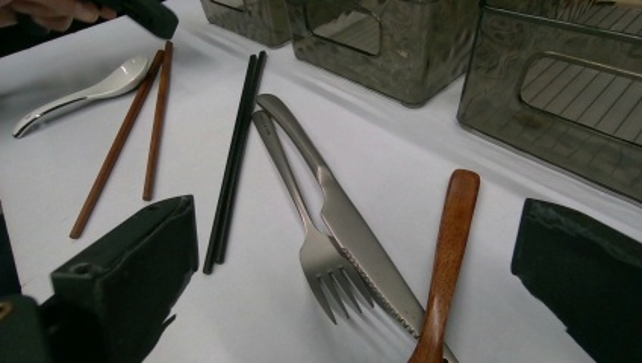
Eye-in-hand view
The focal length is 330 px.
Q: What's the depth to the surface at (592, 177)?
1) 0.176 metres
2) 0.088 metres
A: 1
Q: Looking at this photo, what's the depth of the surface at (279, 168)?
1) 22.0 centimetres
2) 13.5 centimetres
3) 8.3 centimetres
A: 1
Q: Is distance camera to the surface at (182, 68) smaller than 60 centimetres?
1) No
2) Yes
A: 2
